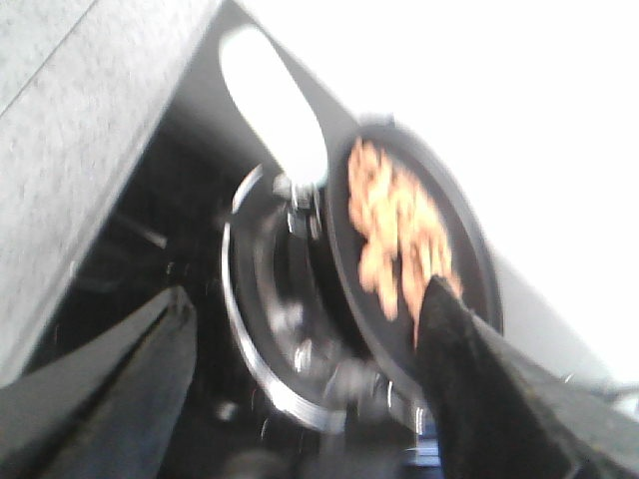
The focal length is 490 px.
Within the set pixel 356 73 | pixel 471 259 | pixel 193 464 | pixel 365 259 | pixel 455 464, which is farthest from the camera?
pixel 356 73

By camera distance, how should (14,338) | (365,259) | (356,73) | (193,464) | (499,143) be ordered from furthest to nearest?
1. (499,143)
2. (356,73)
3. (365,259)
4. (193,464)
5. (14,338)

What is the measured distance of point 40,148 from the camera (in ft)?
0.77

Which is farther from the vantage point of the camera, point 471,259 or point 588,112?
point 588,112

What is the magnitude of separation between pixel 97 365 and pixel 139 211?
0.648 ft

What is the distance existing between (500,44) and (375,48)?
0.12 metres

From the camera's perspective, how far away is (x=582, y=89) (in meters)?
0.48

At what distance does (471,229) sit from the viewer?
35.5 cm

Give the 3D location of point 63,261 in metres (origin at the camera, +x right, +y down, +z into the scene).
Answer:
(-0.117, 0.020, 0.226)

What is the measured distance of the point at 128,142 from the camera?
0.27 m

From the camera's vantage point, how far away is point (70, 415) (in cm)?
6.4

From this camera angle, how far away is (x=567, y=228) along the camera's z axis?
64.6cm

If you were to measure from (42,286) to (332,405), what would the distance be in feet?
0.57

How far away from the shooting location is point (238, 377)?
26.7 centimetres

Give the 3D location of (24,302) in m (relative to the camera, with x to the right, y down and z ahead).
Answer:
(-0.125, 0.036, 0.209)

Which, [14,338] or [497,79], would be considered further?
[497,79]

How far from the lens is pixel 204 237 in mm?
286

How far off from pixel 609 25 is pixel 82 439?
496mm

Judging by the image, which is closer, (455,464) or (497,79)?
(455,464)

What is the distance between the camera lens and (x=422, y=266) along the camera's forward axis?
11.99 inches

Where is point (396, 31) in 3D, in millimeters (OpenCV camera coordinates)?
(73, -178, 471)

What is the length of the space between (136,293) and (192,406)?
0.204 feet

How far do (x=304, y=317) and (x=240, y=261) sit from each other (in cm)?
4.9
